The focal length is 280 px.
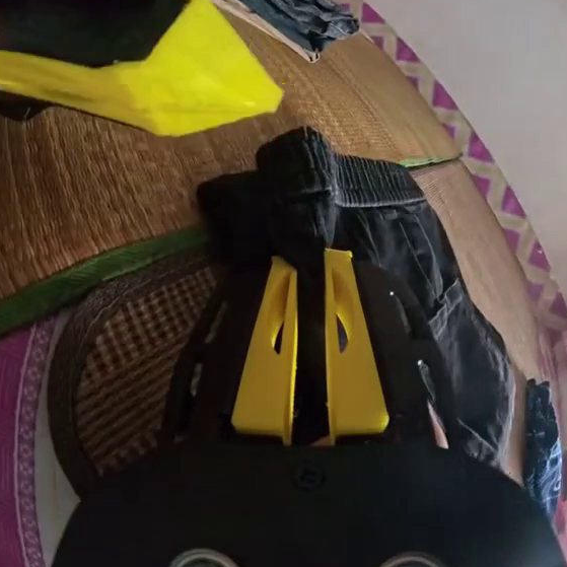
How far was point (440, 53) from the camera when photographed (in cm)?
215.7

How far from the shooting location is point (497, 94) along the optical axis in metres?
2.023

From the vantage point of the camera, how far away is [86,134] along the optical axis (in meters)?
0.245

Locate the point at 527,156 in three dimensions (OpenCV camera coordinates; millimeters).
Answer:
(2533, -1281, 2110)

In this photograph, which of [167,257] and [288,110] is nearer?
[167,257]

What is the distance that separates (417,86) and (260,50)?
2941mm

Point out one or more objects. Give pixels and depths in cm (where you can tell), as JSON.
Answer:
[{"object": "black jeans", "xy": [396, 246]}, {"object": "straw mat", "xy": [81, 187], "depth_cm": 23.2}]

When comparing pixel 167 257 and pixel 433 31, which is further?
pixel 433 31

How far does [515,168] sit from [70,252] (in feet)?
11.547

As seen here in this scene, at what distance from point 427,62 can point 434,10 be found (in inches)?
25.93

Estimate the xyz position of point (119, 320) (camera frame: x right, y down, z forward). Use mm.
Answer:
(-136, 32, 219)

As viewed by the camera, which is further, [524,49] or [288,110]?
[524,49]

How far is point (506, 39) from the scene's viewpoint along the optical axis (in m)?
1.655

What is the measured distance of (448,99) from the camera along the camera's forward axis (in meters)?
2.354

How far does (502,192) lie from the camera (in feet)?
7.985

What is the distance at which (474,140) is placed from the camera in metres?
2.391

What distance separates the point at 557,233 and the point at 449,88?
2.022 meters

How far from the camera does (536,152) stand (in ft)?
6.680
